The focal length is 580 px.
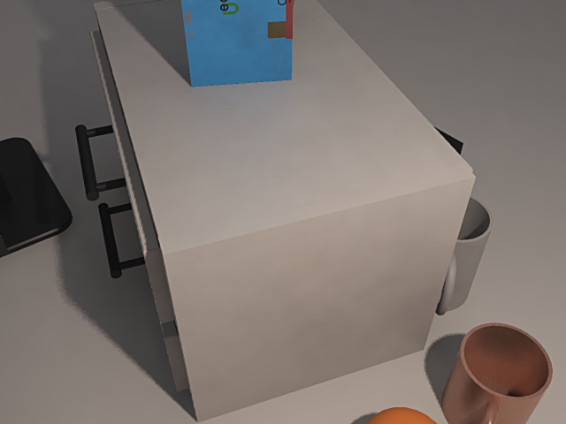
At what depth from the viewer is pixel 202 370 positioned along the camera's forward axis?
47.9 centimetres

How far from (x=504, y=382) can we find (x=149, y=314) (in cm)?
36.1

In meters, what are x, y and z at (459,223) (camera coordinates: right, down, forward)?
(0.140, 0.009, 0.464)

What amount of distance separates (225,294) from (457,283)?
0.911ft

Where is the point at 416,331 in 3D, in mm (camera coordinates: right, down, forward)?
(127, 114, 559)

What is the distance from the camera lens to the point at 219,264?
40.0 centimetres

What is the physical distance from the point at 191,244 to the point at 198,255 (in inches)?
0.40

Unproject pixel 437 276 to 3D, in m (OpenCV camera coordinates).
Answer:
(0.133, 0.055, 0.505)

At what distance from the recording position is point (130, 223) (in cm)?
71.9

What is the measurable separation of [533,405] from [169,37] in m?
0.48

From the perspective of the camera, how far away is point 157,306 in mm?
447

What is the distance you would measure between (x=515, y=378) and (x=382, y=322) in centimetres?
13.6

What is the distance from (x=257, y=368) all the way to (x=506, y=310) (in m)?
0.29

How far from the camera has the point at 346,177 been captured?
17.02 inches

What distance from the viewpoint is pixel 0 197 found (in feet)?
2.37

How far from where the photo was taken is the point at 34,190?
74.9 cm

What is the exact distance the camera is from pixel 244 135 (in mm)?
469

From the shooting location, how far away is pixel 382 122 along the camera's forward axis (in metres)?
0.48
